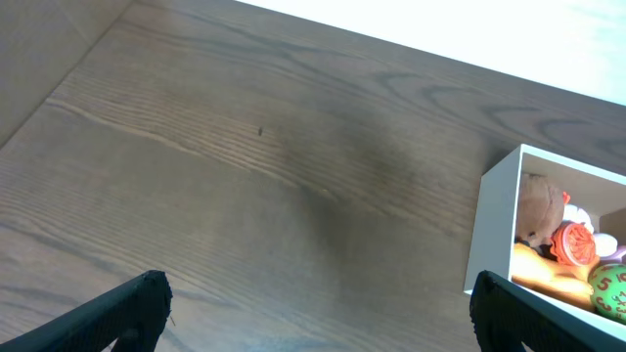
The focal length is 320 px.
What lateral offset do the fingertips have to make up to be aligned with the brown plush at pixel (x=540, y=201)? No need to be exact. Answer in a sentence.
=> Relative to the jaws, the side-to-side position of the brown plush at pixel (x=540, y=201) is 28 cm to the right.
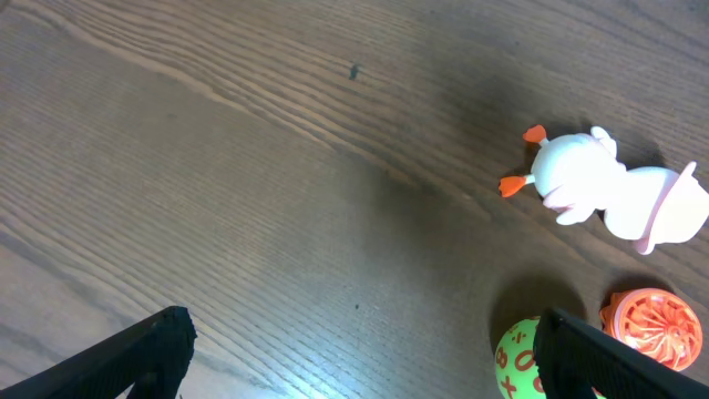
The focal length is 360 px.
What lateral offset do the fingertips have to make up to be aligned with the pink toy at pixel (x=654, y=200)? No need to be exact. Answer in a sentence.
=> Relative to the jaws, the side-to-side position of the pink toy at pixel (x=654, y=200) is 19 cm to the right.
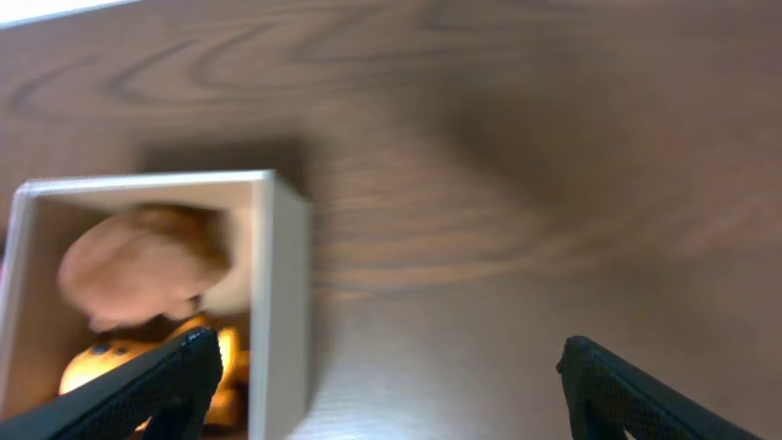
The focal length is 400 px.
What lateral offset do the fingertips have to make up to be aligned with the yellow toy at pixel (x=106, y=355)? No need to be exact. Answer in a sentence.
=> Relative to the jaws, the side-to-side position of the yellow toy at pixel (x=106, y=355) is 21 cm to the left.
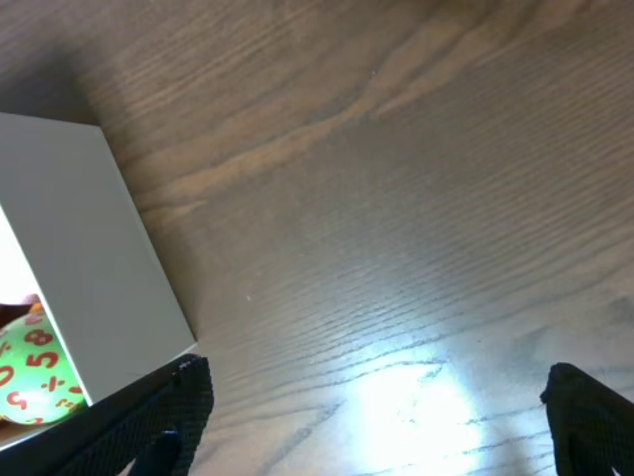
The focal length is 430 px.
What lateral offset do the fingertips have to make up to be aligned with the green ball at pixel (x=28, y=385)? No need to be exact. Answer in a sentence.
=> Relative to the jaws, the side-to-side position of the green ball at pixel (x=28, y=385) is 20 cm to the left.
